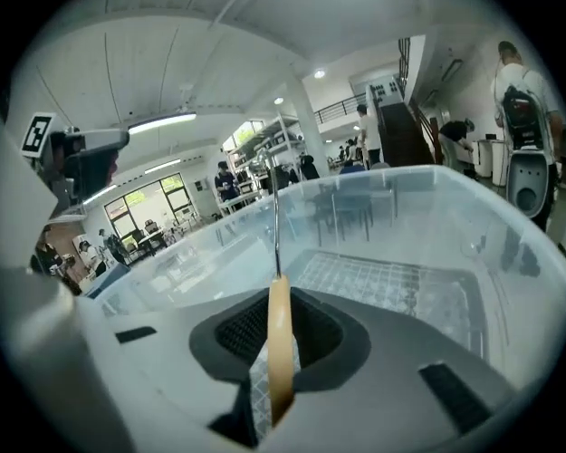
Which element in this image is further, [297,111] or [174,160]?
[174,160]

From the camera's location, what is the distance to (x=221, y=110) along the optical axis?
2.256 m

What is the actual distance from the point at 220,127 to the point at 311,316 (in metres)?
4.619

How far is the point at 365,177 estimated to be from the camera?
32.1 cm

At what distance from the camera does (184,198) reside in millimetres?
5167

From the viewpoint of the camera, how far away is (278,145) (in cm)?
209.6

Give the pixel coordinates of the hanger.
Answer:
(278, 356)

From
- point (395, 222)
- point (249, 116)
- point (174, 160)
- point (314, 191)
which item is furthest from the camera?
point (174, 160)

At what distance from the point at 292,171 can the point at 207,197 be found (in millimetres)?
4689

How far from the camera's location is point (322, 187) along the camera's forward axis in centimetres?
41.4

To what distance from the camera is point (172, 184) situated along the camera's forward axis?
4700 millimetres

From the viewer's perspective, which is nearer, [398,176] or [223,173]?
[398,176]

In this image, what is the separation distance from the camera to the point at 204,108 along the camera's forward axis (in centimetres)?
200.9

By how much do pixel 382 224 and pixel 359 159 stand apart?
14.109 ft

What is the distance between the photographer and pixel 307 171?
6.606 feet

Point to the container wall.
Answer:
(418, 188)

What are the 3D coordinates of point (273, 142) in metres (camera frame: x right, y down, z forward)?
(-0.160, -1.489, 2.195)

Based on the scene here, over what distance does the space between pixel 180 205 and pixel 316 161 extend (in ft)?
19.058

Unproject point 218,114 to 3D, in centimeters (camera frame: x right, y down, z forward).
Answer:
(-137.5, -238.9, 226.0)
